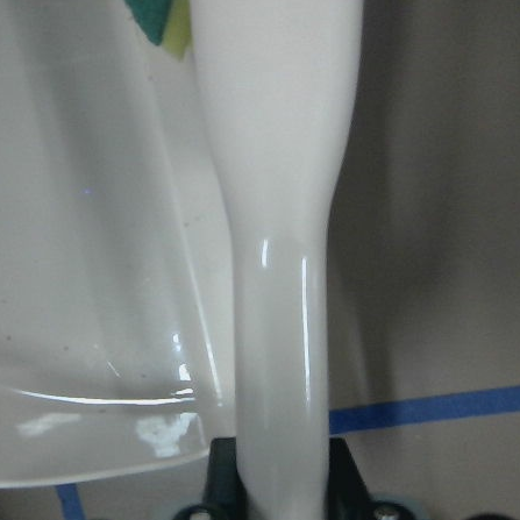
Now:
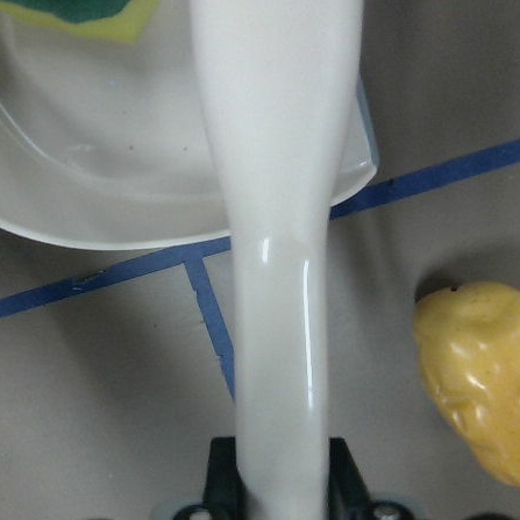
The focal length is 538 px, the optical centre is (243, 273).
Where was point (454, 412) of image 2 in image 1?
out of view
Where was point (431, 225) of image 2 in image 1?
hidden
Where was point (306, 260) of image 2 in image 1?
moved
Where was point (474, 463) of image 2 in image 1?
out of view
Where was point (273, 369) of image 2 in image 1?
moved
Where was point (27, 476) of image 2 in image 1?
out of view
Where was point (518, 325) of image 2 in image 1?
out of view
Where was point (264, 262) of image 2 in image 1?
moved
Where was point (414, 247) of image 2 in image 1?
hidden
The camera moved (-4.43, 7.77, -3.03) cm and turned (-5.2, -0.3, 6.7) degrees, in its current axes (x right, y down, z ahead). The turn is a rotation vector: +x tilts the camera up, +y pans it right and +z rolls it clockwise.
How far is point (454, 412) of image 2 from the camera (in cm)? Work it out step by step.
Match in image 1: out of view, so can't triangulate
Estimated depth ≈ 22.6 cm
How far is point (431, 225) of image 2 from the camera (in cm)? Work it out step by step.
Match in image 1: hidden, so can't triangulate
Estimated depth ≈ 24.7 cm
